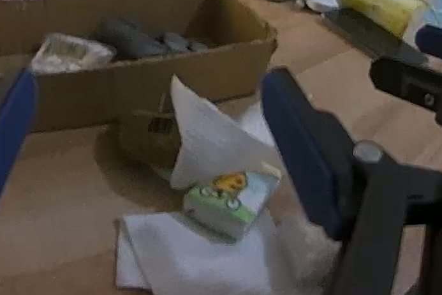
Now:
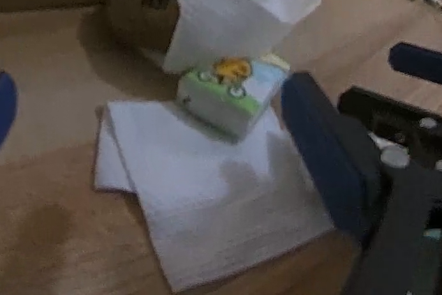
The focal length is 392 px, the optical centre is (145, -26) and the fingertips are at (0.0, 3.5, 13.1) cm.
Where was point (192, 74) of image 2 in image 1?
[195, 190]
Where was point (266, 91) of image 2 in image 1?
[260, 200]
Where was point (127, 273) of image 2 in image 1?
out of view
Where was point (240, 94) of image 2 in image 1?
[236, 206]
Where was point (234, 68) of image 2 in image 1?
[231, 182]
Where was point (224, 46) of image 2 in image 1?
[220, 168]
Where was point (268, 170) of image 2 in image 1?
[262, 264]
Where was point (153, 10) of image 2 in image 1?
[159, 135]
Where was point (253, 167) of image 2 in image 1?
[249, 262]
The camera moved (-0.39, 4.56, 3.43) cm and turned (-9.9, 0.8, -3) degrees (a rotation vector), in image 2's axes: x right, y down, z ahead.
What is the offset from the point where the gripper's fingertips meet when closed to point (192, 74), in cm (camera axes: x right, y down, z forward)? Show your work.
Match in image 1: (195, 190)
Lens distortion: too large to triangulate
Depth by eye ≈ 21.3 cm
Right of the camera ≈ 2.6 cm
Down from the camera ≈ 5.6 cm
From the fingertips = (right, down, depth) − fingertips = (2.6, 5.6, 21.3) − (0.0, 3.5, 13.1) = (2.6, 2.1, 8.2) cm
If I closed now, would that point be between the fingertips? no
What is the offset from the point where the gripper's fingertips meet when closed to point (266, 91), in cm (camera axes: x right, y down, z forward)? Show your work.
Match in image 1: (260, 200)
Lens distortion: too large to triangulate
Depth by eye ≈ 20.9 cm
Right of the camera ≈ 6.9 cm
Down from the camera ≈ 6.7 cm
From the fingertips = (right, down, depth) − fingertips = (6.9, 6.7, 20.9) − (0.0, 3.5, 13.1) = (6.9, 3.2, 7.8) cm
If I closed now, would that point be between the fingertips? no
